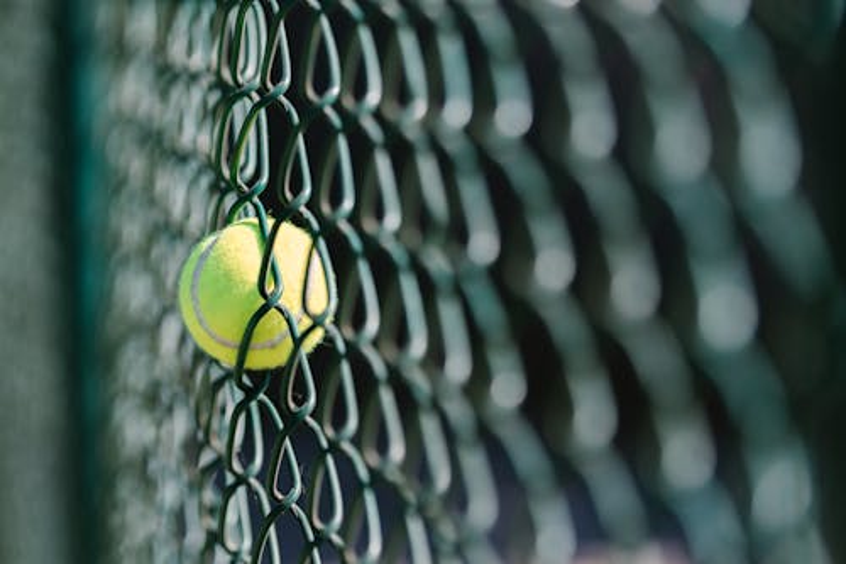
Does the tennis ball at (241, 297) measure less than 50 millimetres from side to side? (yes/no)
No.

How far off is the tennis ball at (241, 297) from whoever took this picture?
35.0 inches.

